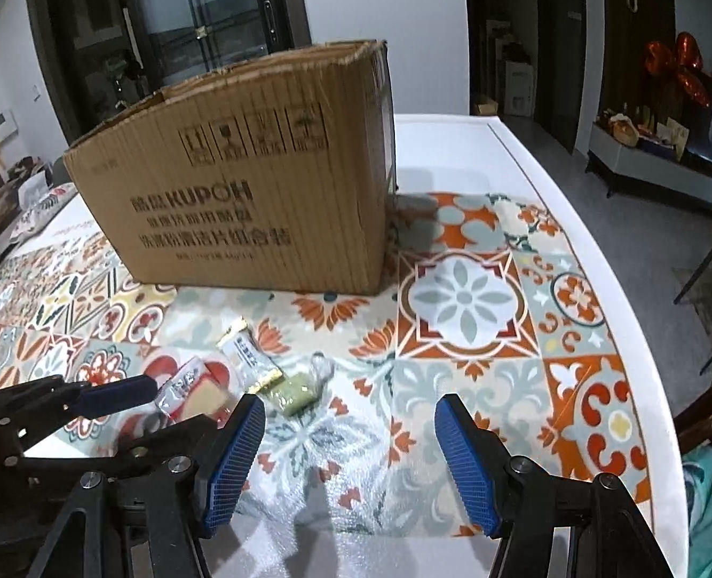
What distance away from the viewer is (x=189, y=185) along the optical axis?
0.17 metres

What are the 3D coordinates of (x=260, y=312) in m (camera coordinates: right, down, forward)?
(-0.067, 0.016, 0.224)

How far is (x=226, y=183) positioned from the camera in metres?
0.17

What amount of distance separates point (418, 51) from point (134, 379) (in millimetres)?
1317

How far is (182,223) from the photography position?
0.20 metres

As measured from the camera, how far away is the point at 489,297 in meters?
0.21

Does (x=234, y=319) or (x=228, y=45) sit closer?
(x=234, y=319)

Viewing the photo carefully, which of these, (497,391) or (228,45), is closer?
(497,391)

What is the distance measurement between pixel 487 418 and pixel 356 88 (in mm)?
173

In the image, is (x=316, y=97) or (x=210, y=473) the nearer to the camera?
(x=210, y=473)

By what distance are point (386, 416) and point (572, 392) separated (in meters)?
0.11

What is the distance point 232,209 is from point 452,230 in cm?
17.5

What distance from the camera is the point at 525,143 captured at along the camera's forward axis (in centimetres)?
218.3

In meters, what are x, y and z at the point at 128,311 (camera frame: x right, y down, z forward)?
(-0.205, 0.017, 0.245)

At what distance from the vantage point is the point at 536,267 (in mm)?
226

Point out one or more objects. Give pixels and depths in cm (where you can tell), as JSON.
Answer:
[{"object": "tiled tablecloth", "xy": [467, 300], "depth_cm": 21.1}, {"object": "green sweet", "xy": [291, 394], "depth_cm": 16.7}, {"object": "dark glass cabinet", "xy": [206, 13]}, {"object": "bar", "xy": [252, 356], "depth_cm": 18.7}, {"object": "wedge pack", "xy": [196, 394], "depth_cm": 17.0}]

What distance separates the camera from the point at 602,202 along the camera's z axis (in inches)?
60.68

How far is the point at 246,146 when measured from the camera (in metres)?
0.15
